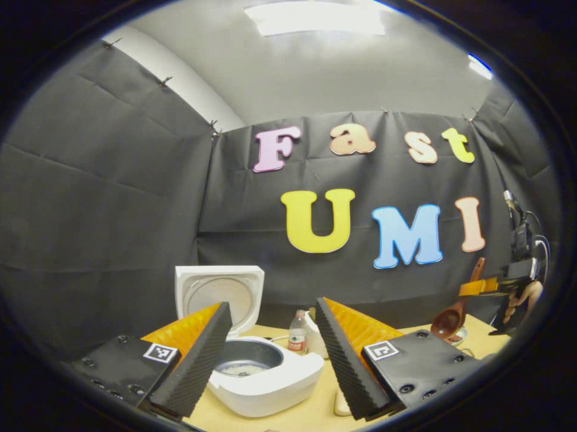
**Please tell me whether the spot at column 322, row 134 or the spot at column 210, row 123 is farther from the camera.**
the spot at column 210, row 123

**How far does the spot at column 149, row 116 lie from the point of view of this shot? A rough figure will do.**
67 centimeters

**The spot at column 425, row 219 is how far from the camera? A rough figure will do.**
76 centimeters

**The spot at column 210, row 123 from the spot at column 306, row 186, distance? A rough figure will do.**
112 centimeters

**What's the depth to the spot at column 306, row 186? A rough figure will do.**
99 centimeters

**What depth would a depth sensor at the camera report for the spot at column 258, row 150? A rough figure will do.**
117 centimeters

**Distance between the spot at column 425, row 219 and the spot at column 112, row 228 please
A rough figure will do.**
138 centimeters

